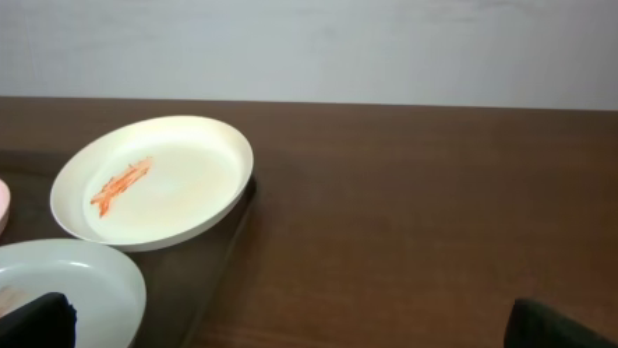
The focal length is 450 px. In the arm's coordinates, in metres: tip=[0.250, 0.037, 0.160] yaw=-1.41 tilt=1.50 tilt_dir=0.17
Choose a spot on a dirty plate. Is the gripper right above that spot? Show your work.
Dirty plate: pixel (147, 187)
Where the gripper would land: below the picture
Gap right in the picture: about -0.149 m
Gap up in the picture: about 0.302 m
Picture right, in the arm's axes = (cos(yaw), sin(yaw)) = (cos(-1.41), sin(-1.41)) = (0.160, -0.987)
Picture up, in the arm's axes = (-sin(yaw), cos(yaw)) = (0.987, 0.160)
Move = gap right * picture right + gap up * picture up = -0.149 * (0.160, -0.987) + 0.302 * (0.987, 0.160) = (0.274, 0.195) m
New position = tip + move = (0.250, 0.037) + (0.274, 0.195) = (0.524, 0.232) m
Length of the move = sqrt(0.274^2 + 0.195^2) = 0.336 m
Lined up (within 0.02 m)? 0.336 >= 0.02, so no
